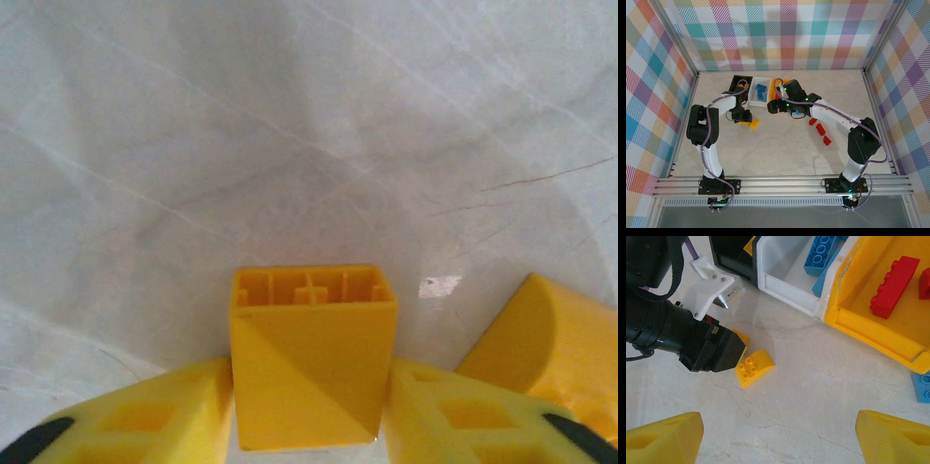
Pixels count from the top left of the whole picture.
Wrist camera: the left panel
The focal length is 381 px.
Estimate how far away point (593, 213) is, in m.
0.085
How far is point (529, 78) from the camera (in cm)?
7.2
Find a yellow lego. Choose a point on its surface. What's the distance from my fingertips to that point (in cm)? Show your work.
Where the fingertips would meet: pixel (306, 376), depth ≈ 9.3 cm
Yellow lego: pixel (313, 357), depth ≈ 7.7 cm
Forward = object depth - fingertip depth = 7.7 - 9.3 = -1.6 cm
Right of the fingertips ≈ 0.1 cm
Down from the fingertips ≈ -1.0 cm
Straight-line distance = √(forward² + right² + down²) = √((-1.6)² + 0.1² + (-1.0)²) = 1.9 cm
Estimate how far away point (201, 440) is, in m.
0.066
